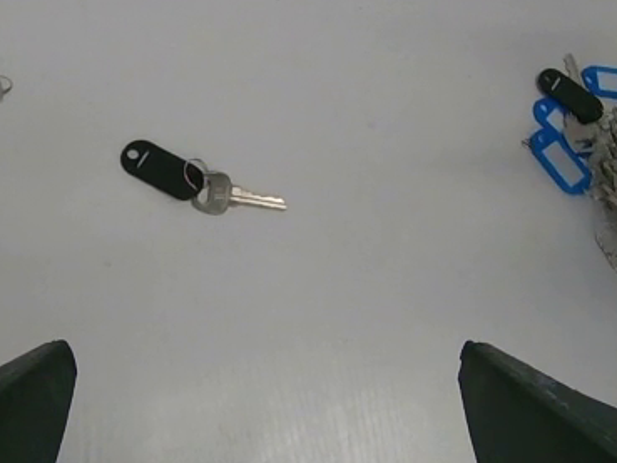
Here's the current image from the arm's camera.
Question: Would the right arm have the shorter reach to the black-tagged key at (158, 167), if arms stood at the photo's left and right edges?
Answer: No.

Question: Taking the gripper as zero, is the black-tagged key at (158, 167)'s sideways error toward the camera's left or right?
Answer: Left.

